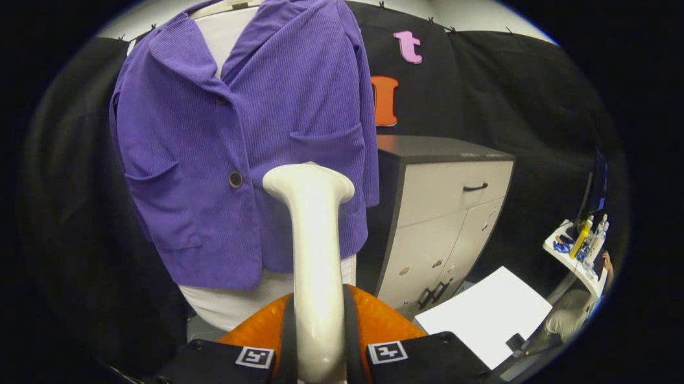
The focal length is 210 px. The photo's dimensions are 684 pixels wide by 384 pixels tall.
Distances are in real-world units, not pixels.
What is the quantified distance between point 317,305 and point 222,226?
0.23 metres

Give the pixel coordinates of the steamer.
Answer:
(313, 250)

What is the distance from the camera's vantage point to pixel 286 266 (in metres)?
0.30

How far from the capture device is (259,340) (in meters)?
0.07

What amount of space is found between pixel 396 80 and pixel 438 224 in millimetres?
902

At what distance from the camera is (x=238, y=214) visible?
0.850ft

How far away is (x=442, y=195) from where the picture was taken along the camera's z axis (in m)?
0.46

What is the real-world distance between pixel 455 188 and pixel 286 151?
1.328 ft

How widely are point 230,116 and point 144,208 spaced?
0.21 metres

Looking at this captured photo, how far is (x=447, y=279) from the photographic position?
0.75 metres

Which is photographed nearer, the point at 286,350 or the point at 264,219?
the point at 286,350

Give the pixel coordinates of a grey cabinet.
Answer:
[445, 218]

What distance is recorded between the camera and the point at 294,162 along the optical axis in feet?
0.92

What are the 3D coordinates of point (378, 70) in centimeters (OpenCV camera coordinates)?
(20.3, -71.7, 91.3)

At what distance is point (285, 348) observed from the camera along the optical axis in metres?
0.06

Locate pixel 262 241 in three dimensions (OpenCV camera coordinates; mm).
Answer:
(-112, 79, 277)

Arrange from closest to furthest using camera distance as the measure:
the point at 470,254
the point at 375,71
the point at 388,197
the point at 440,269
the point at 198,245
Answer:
the point at 198,245
the point at 388,197
the point at 440,269
the point at 470,254
the point at 375,71

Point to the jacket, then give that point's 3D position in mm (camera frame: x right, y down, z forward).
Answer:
[238,140], at (-128, -76, 237)

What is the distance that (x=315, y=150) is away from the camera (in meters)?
0.28

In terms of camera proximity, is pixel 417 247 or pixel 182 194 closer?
pixel 182 194
